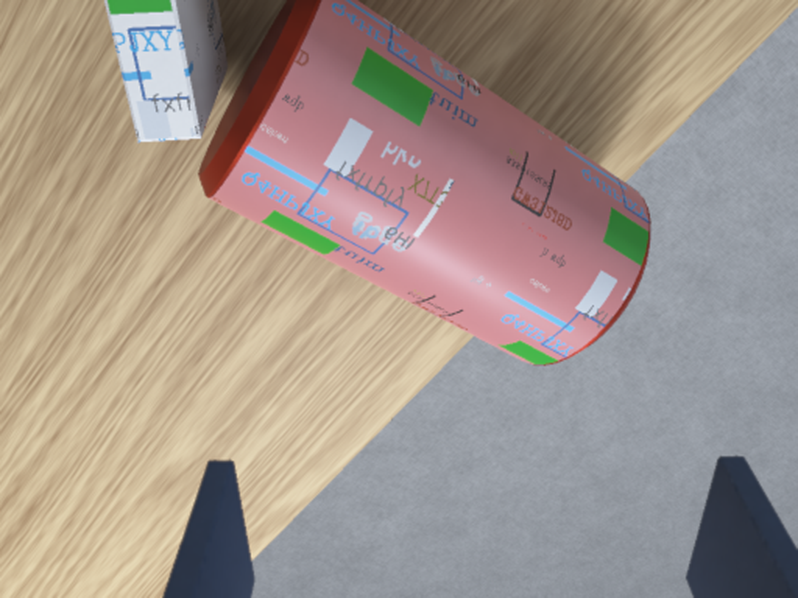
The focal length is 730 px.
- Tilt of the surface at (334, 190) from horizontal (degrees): 6
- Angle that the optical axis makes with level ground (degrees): 57
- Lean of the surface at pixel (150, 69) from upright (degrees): 90
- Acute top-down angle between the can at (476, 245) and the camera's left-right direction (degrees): 34
